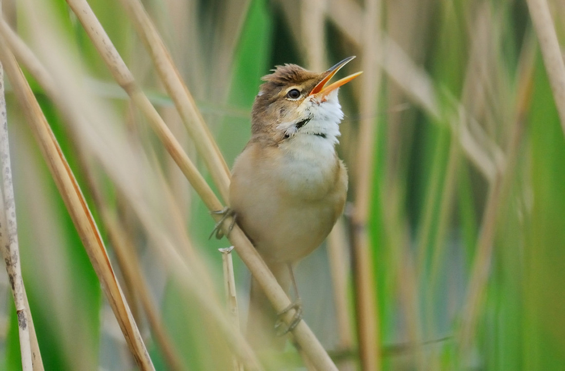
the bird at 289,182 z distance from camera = 361 mm
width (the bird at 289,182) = 46 mm
